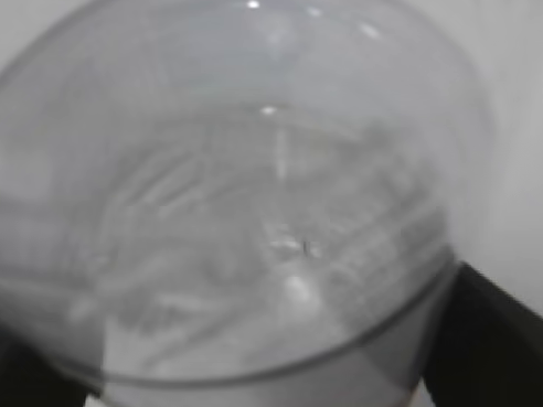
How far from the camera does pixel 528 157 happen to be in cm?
21.4

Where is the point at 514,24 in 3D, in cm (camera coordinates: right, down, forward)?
(11.8, -8.7, 26.1)

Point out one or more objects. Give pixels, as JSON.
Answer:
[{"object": "bottle", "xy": [225, 178]}]

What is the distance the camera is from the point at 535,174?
0.685 feet

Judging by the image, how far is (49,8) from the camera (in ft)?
1.029

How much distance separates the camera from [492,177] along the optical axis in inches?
8.34

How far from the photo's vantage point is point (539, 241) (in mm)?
193

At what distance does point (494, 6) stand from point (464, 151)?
0.325ft

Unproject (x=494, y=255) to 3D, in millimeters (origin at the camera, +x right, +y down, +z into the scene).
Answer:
(77, 18, 192)

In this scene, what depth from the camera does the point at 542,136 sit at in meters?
0.219

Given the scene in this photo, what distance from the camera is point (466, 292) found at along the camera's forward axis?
0.317ft

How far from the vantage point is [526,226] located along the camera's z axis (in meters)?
0.197
